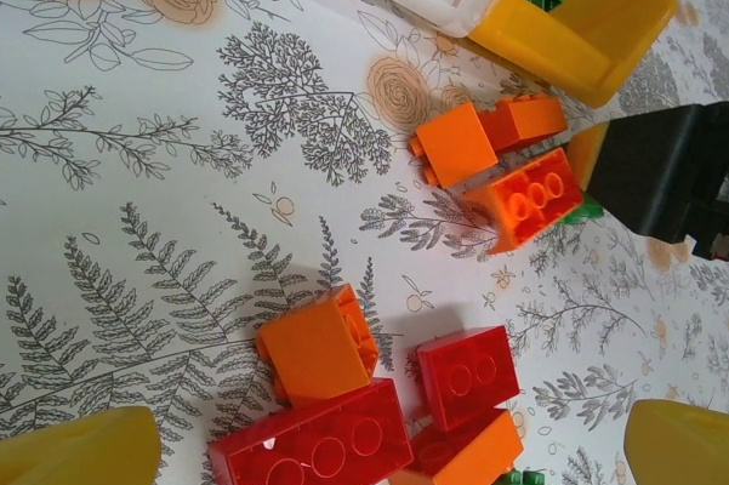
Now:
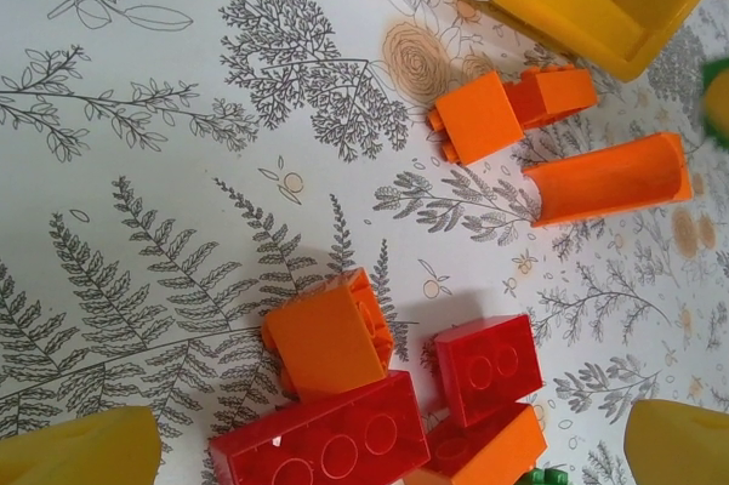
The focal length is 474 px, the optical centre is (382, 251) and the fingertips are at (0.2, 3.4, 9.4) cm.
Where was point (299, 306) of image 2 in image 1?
[290, 319]
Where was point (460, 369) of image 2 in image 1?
[440, 376]
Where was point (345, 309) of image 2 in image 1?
[332, 322]
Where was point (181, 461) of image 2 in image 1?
[182, 463]
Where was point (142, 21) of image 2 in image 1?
[147, 62]
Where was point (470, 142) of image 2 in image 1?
[448, 166]
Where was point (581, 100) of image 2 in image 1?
[552, 126]
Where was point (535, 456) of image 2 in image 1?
[512, 458]
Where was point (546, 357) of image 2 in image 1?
[525, 366]
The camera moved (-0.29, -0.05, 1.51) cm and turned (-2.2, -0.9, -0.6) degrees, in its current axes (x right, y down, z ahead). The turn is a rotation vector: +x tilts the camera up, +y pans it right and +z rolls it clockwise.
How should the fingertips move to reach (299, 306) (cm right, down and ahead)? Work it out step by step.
Match in image 1: (290, 319)
Lens distortion: small
Without the rotation = (290, 319) rotated by (2.2, 0.9, 0.6) degrees = (298, 299)
Disparity in y = 299 - 306 = -7 px, too small to triangulate
Estimated depth ≈ 14.5 cm
Right of the camera = (x - centre x) × depth / focal length = (299 - 382) × 14.5 / 474 = -2.5 cm
Down from the camera = (y - centre y) × depth / focal length = (306 - 251) × 14.5 / 474 = 1.7 cm
Offset = (right, down, depth) - fingertips = (-2.5, 1.7, 14.5) - (0.2, 3.4, 9.4) = (-2.7, -1.7, 5.1) cm
Between the fingers? no
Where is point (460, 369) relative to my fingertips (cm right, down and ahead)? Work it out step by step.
Match in image 1: (440, 376)
Lens distortion: small
Without the rotation = (440, 376) rotated by (2.2, 0.9, 0.6) degrees = (446, 358)
Disparity in x = 446 - 460 = -14 px
Pixels from centre = 446 - 382 = 64 px
Depth = (focal length × move right - pixels from centre × move ahead) / disparity = (474 × (-0.29) - 64 × 1.51) / (-14) = (-137.46 - 96.64) / (-14) = -234.1 / (-14) = 16.7 cm
Right of the camera = (x - centre x) × depth / focal length = (460 - 382) × 16.7 / 474 = 2.7 cm
Down from the camera = (y - centre y) × depth / focal length = (369 - 251) × 16.7 / 474 = 4.2 cm
Offset = (right, down, depth) - fingertips = (2.7, 4.2, 16.7) - (0.2, 3.4, 9.4) = (2.5, 0.8, 7.3) cm
Between the fingers? no
